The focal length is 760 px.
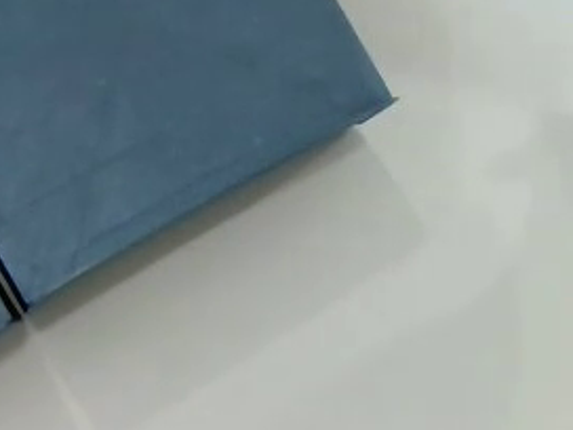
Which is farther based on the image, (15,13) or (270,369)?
(270,369)

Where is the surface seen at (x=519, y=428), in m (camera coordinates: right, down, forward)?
(0.131, 0.119, 0.406)

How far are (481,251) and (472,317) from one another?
0.137 feet

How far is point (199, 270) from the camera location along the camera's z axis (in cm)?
41.4

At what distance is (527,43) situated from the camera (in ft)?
1.678

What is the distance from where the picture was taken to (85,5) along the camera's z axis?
36.4cm

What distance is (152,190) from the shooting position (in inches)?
14.09

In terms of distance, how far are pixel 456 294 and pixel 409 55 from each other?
6.36 inches

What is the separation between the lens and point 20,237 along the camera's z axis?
1.109 feet

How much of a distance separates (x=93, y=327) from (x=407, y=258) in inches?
7.08

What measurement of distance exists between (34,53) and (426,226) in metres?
0.239

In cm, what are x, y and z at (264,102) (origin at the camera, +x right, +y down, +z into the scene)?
(-1.1, -5.7, 38.1)

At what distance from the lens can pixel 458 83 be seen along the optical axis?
0.487 m

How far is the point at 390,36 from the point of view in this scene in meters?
0.493

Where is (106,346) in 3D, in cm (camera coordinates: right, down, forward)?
(-9.5, 6.7, 39.1)

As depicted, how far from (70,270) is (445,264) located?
8.43 inches

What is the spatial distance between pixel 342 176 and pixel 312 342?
0.334ft

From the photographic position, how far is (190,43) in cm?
37.6

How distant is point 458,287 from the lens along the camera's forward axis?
433mm
